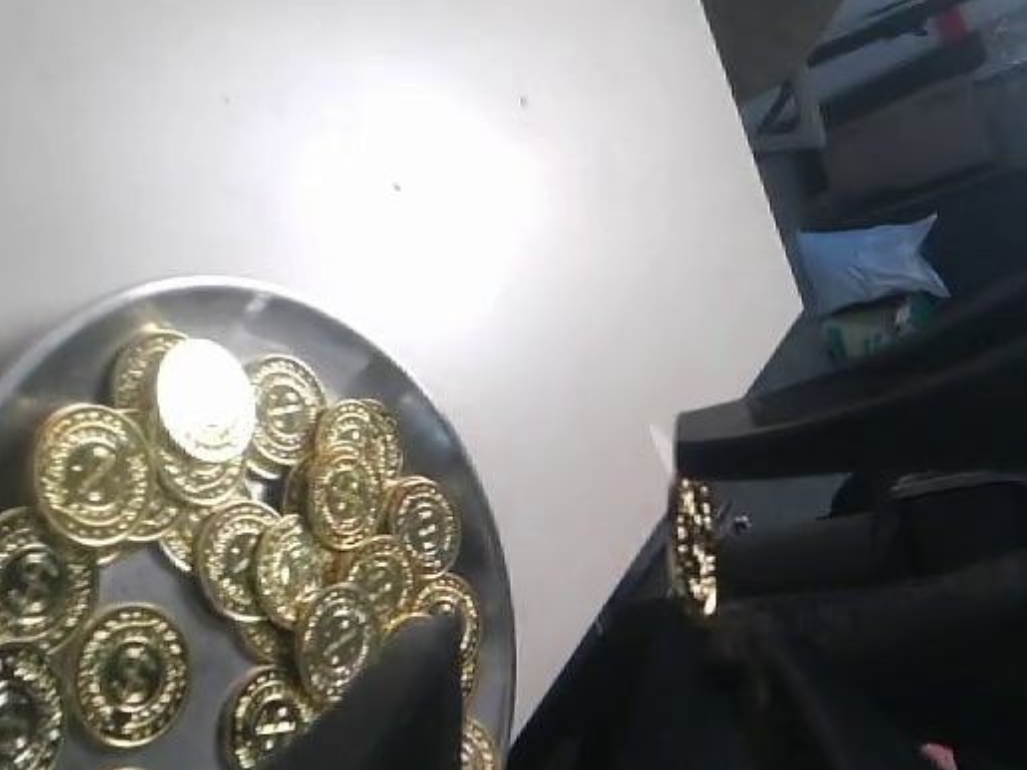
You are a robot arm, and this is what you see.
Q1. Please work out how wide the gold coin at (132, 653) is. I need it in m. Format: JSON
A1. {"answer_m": 0.029}

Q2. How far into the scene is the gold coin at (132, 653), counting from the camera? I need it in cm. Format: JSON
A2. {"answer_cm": 24.5}

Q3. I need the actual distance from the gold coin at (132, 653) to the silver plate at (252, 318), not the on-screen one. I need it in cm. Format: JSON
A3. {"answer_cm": 10.3}

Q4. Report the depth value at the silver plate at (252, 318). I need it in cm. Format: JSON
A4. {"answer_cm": 29.6}

